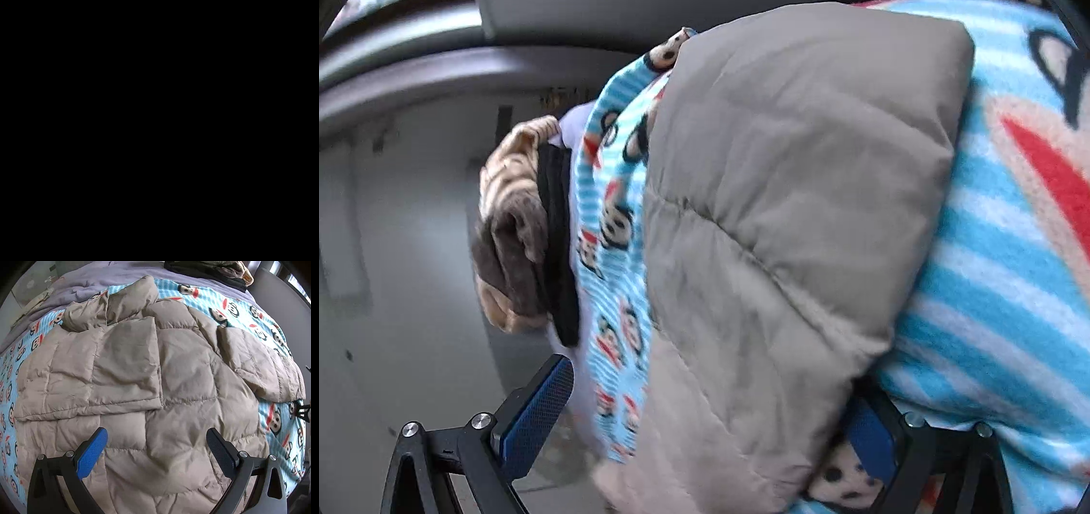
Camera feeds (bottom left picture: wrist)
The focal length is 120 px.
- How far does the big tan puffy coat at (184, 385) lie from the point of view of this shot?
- 15.7 cm
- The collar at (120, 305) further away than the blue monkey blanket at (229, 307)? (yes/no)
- no
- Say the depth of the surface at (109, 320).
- 18.5 cm
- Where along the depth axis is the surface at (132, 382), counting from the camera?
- 14.8 cm
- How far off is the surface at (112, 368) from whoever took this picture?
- 15.1 cm
